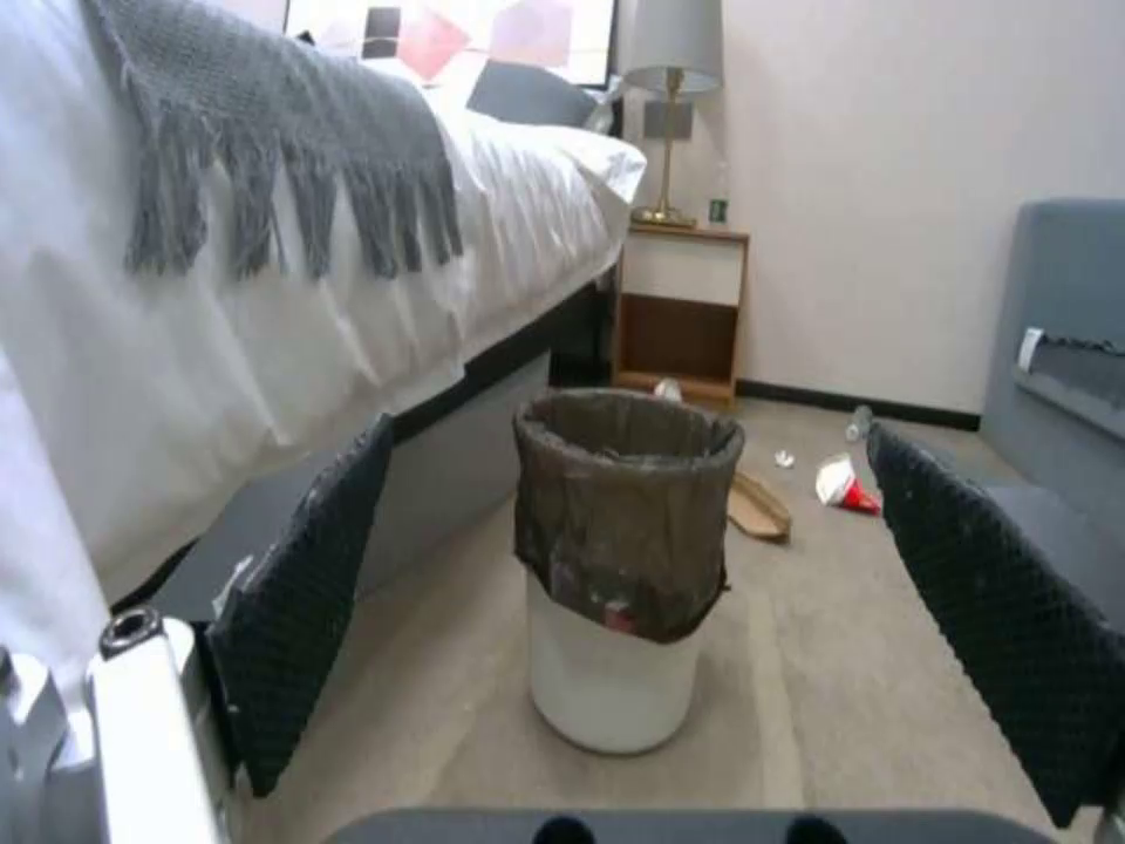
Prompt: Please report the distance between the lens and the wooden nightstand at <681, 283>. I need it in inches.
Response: approximately 66.1 inches

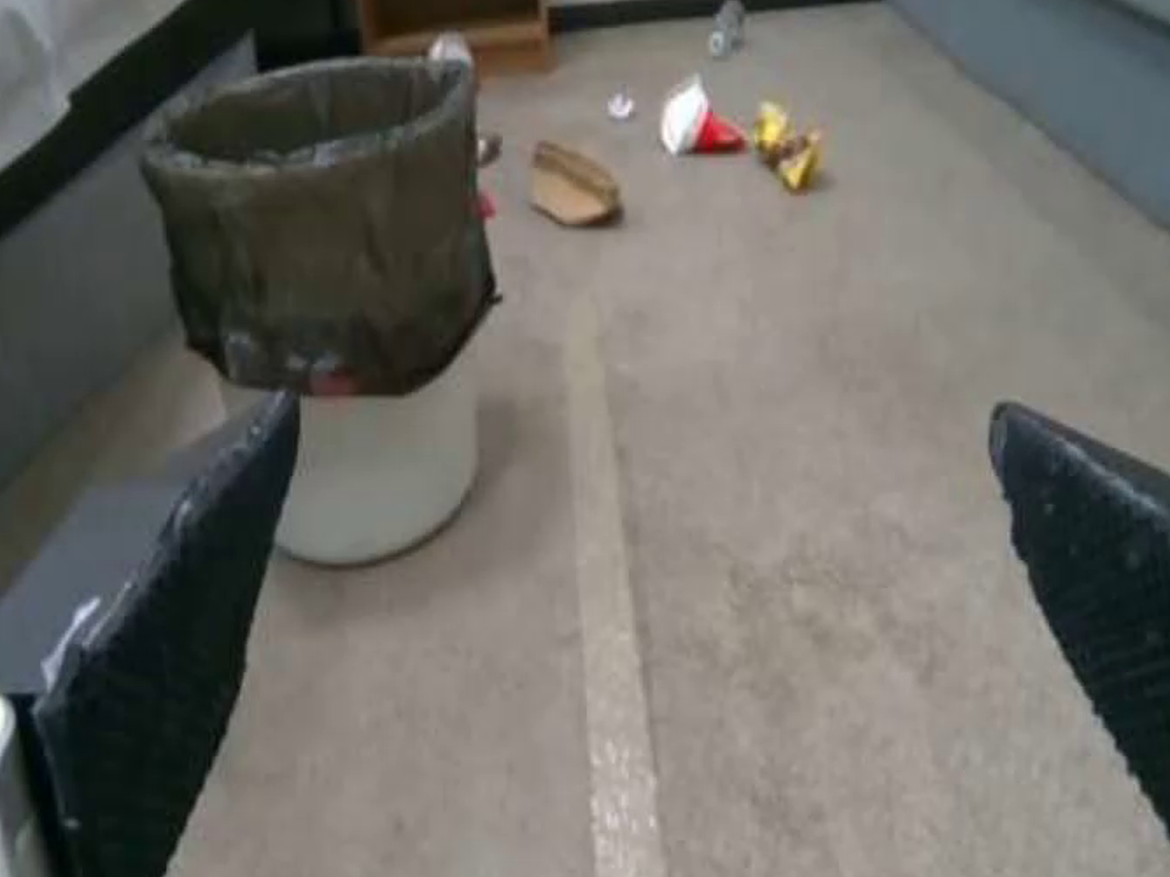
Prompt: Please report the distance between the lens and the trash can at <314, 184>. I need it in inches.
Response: approximately 21.2 inches

